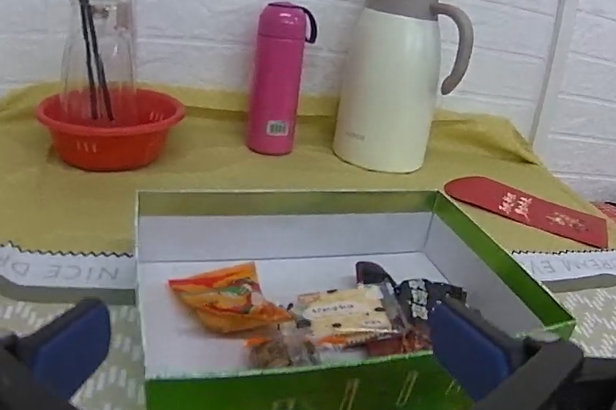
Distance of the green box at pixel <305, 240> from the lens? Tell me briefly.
Approximately 0.482 m.
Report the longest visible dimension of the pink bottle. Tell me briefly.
That's around 0.203 m.
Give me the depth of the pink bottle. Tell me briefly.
Roughly 0.677 m from the viewpoint.
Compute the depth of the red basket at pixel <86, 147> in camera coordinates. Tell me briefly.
0.589 m from the camera.
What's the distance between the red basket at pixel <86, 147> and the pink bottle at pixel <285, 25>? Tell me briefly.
Looks like 0.290 m.
